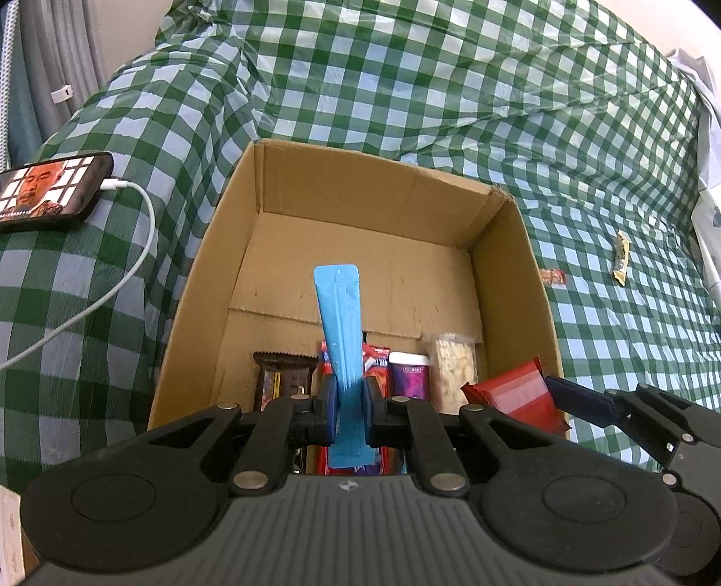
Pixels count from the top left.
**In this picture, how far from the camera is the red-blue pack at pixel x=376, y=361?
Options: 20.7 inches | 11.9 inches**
11.9 inches

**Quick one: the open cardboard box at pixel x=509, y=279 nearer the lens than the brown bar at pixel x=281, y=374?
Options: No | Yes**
No

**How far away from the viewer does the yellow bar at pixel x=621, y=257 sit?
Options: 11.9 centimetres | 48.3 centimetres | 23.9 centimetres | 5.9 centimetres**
48.3 centimetres

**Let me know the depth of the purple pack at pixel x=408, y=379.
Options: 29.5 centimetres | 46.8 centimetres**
29.5 centimetres

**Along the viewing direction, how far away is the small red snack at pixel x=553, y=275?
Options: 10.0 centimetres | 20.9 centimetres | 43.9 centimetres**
43.9 centimetres

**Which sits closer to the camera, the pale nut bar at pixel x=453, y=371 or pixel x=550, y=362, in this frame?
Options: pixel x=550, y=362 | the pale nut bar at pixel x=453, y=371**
pixel x=550, y=362

